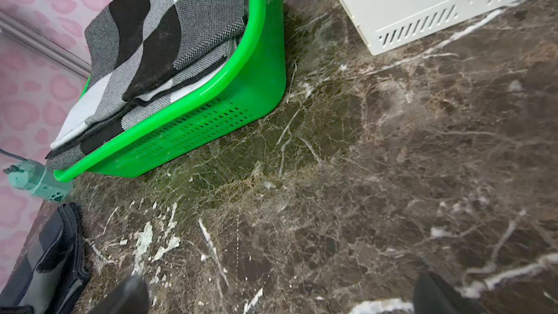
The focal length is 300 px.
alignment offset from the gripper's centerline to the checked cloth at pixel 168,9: 4.9in left / 1.8in up
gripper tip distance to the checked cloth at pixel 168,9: 12.5in
